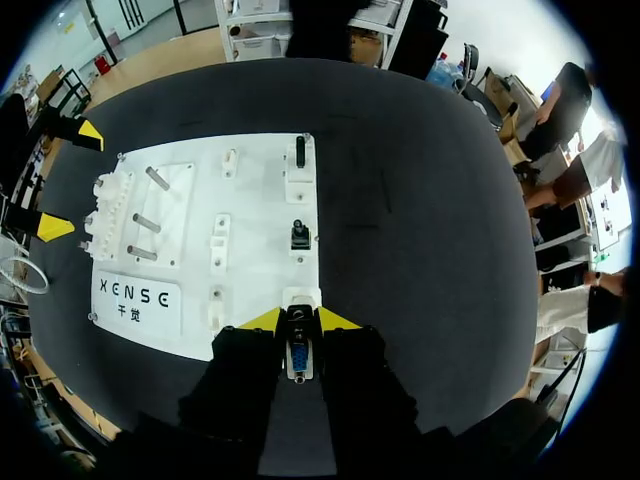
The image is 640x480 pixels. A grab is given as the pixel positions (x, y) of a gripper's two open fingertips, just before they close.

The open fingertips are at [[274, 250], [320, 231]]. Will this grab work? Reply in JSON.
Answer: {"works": true}

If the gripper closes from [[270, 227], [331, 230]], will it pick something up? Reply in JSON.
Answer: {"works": true}

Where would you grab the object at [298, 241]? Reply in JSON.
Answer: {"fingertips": [[279, 240], [321, 242]]}

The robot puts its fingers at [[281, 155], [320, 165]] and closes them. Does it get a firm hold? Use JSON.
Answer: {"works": true}

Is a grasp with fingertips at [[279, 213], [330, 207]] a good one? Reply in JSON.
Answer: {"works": false, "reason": "misses"}

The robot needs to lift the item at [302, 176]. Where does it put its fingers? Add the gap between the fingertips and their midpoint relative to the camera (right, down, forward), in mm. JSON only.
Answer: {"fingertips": [[272, 164], [327, 163]], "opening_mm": 53, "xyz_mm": [-8, -68, 196]}

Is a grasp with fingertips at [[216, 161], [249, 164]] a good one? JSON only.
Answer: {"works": true}

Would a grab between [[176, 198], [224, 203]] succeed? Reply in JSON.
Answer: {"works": false, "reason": "misses"}

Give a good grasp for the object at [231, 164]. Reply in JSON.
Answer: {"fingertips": [[218, 161], [246, 165]]}

